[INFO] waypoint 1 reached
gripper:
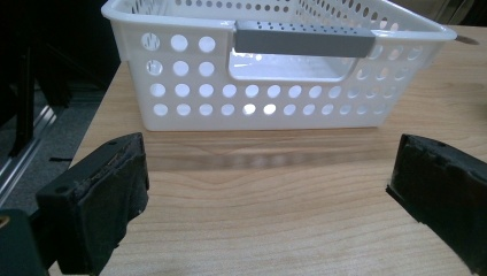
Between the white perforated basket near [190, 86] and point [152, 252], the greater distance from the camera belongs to the white perforated basket near [190, 86].
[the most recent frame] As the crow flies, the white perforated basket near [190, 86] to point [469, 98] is twelve inches.
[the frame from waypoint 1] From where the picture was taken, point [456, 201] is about three inches away.
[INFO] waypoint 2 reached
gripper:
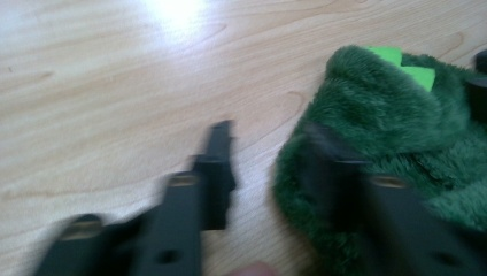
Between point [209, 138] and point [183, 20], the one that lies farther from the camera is point [183, 20].
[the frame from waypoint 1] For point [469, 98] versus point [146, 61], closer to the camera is point [146, 61].
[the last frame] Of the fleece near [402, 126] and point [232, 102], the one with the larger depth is point [232, 102].
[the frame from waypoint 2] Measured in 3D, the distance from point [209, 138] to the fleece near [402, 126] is three inches.
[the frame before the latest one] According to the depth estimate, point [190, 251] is five inches from the camera.
